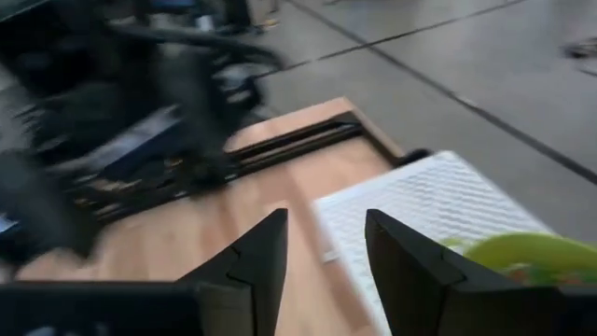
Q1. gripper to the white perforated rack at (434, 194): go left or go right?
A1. right

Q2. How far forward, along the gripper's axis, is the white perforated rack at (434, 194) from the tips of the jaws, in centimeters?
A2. 25.2 cm

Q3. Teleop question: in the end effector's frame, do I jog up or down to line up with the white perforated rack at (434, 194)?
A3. down

